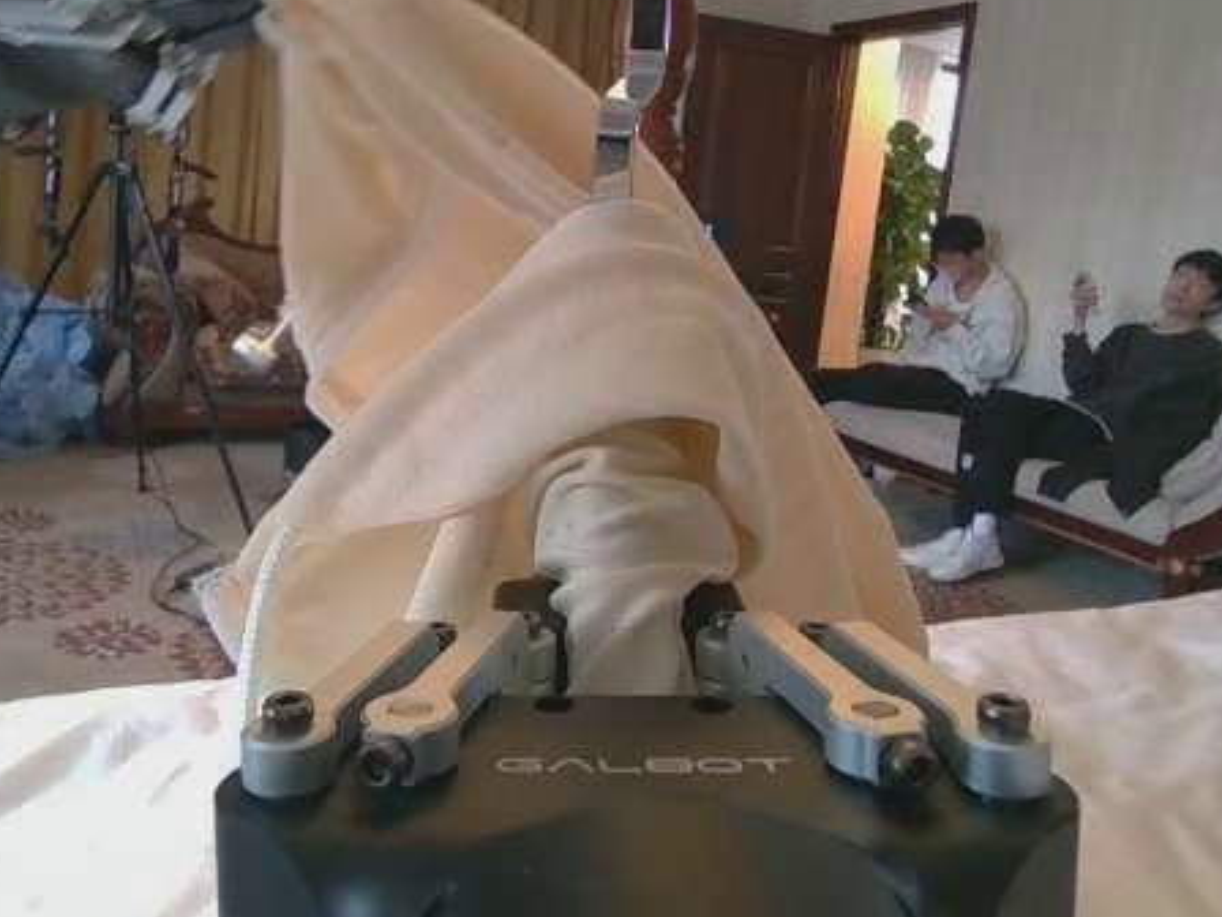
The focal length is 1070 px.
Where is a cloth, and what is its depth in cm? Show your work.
Location: (977, 350)
Opposite edges: (947, 373), (996, 269)
Size in the image = sqrt((996 - 947)^2 + (373 - 269)^2) = 115 px
True size ≈ 45.3 cm
Depth = focal length * true size / size in the image = 1070 * 45.3 / 115 = 421.5 cm
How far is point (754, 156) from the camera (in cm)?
525.5
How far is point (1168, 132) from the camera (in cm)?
373.7
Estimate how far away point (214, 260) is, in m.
4.19
